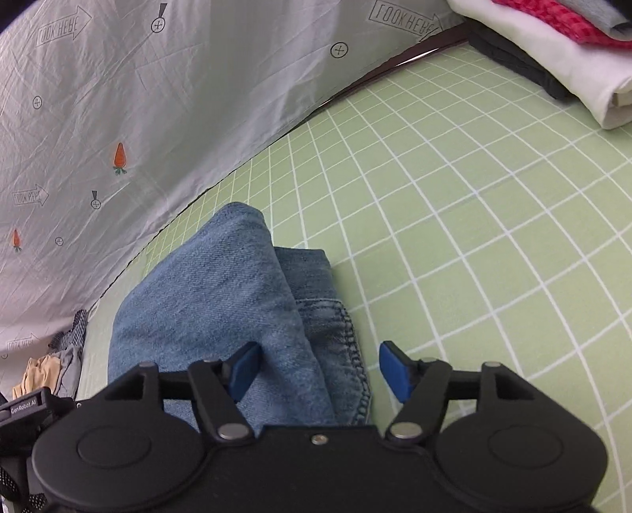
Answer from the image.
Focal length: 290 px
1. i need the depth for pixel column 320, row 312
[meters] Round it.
0.17
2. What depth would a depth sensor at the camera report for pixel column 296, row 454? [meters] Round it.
0.05
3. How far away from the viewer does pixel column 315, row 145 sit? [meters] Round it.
0.38
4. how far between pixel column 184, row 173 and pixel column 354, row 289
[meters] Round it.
0.45
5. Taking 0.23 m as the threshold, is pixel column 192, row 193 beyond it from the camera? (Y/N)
Y
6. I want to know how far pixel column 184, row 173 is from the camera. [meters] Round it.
0.50
